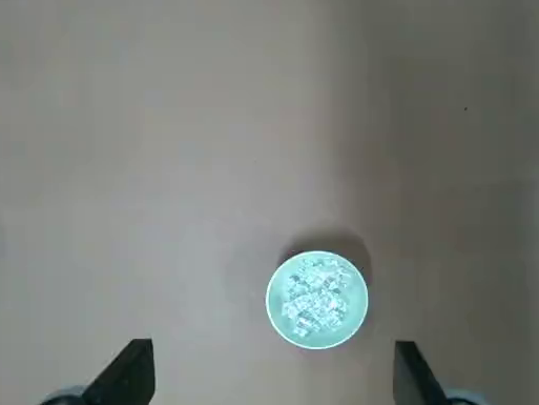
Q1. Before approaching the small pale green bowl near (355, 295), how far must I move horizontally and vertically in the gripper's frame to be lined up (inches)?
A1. 3.2 in to the right, then 4.4 in down.

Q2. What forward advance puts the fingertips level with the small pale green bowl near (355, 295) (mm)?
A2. 397 mm.

